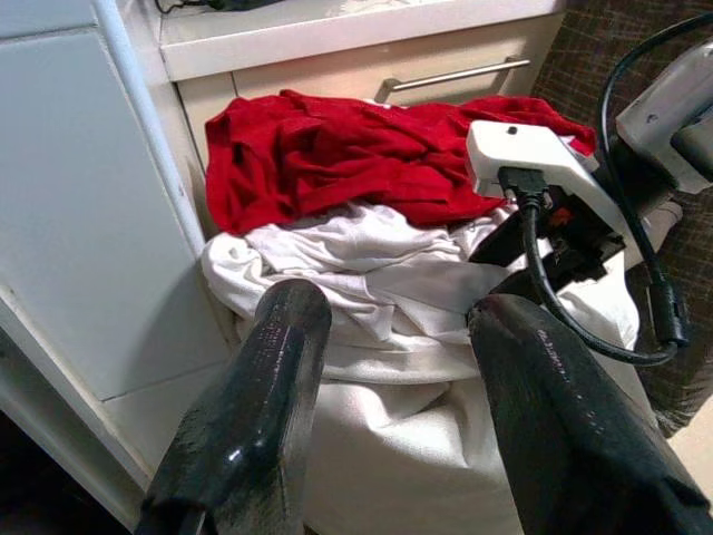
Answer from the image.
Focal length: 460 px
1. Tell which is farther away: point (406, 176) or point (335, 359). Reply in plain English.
It would be point (406, 176).
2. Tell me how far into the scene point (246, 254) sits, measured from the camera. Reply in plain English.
Point (246, 254) sits about 321 millimetres away.
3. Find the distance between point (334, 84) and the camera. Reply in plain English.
558 millimetres, roughly.
